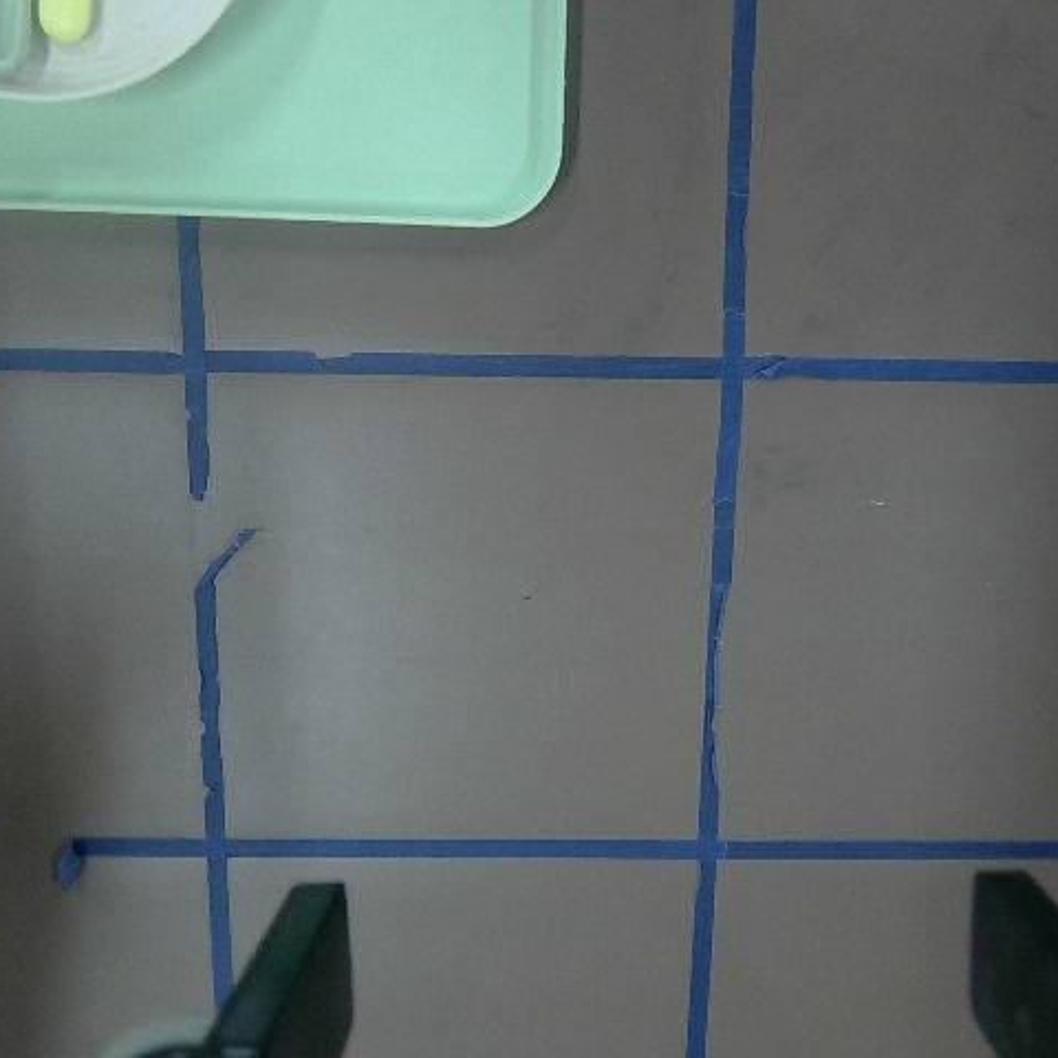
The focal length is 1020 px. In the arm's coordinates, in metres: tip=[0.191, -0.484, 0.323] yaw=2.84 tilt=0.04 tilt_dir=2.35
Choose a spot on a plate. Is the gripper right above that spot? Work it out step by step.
Plate: pixel (139, 38)
Where the gripper would land: (587, 571)
Error right in the picture ≈ -0.185 m
Error up in the picture ≈ 0.237 m
Picture right, in the arm's axes = (cos(yaw), sin(yaw)) = (cos(2.84), sin(2.84)) = (-0.955, 0.297)
Picture up, in the arm's axes = (-sin(yaw), cos(yaw)) = (-0.297, -0.955)
Move = error right × picture right + error up × picture up = -0.185 × (-0.955, 0.297) + 0.237 × (-0.297, -0.955) = (0.106, -0.281) m
Target = tip + move = (0.191, -0.484) + (0.106, -0.281) = (0.297, -0.765) m
Length of the move = √(0.106² + (-0.281)²) = 0.300 m
Lined up (within 0.02 m)? 0.300 ≥ 0.02, so no
